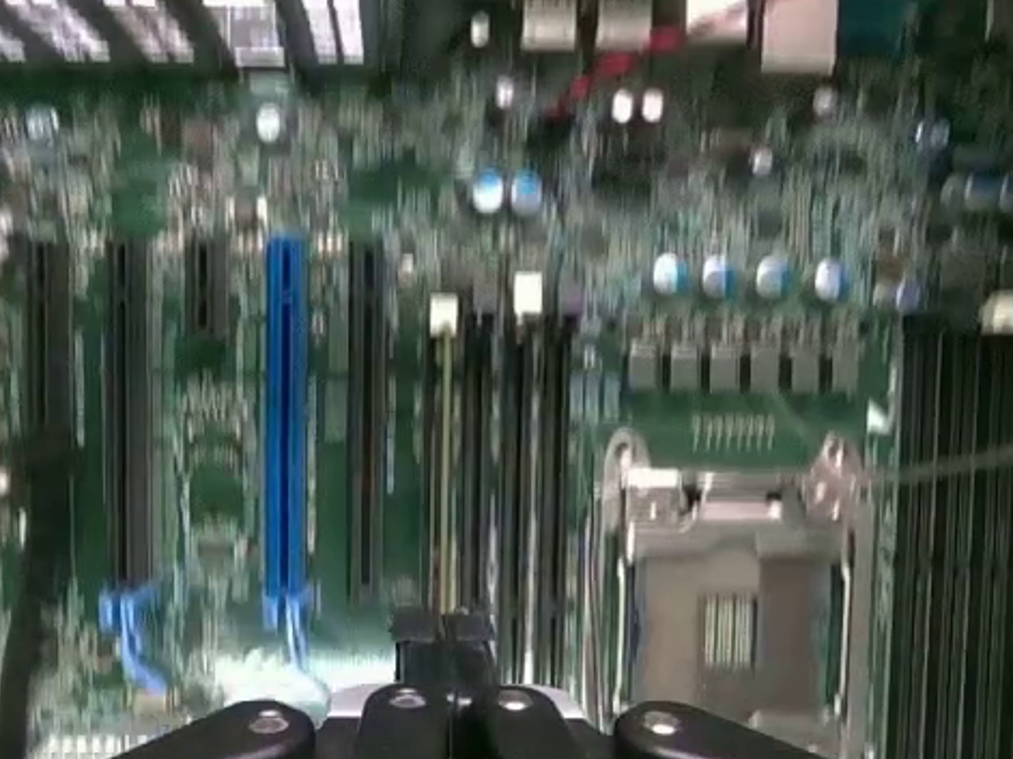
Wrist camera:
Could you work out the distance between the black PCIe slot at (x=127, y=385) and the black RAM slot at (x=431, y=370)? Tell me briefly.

About 79mm apart.

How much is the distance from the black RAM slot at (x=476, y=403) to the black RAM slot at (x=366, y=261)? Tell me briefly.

Close to 46mm.

